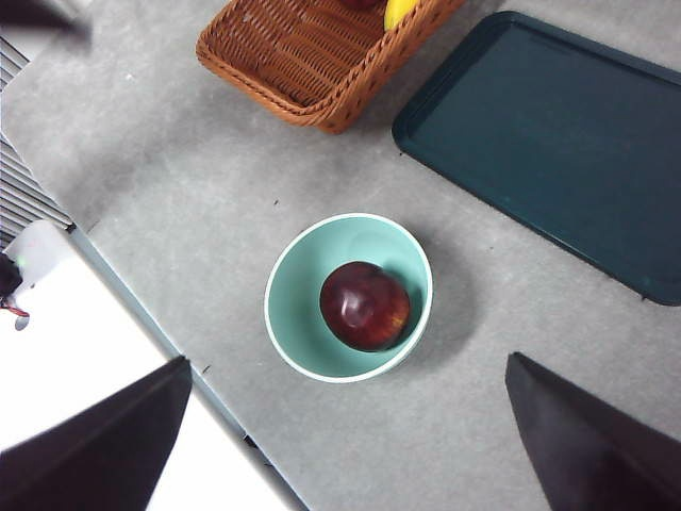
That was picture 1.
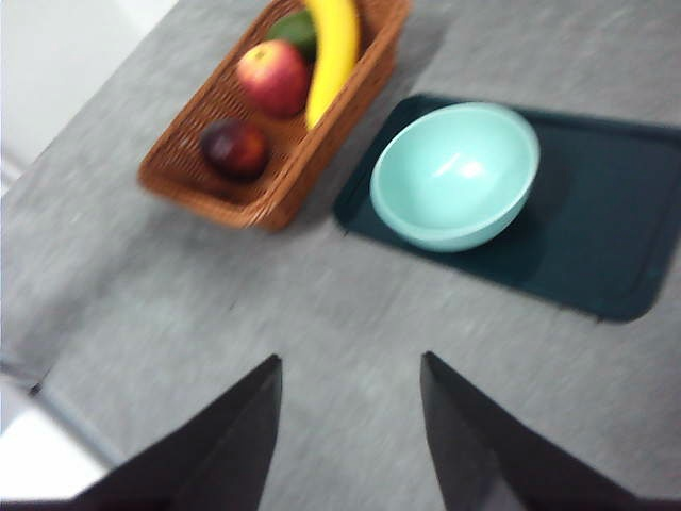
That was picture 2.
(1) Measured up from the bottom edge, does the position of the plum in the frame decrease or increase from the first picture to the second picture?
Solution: increase
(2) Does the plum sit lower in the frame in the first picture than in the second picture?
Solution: yes
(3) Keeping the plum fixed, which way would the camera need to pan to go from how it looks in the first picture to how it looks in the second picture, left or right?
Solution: right
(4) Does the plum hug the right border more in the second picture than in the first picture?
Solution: no
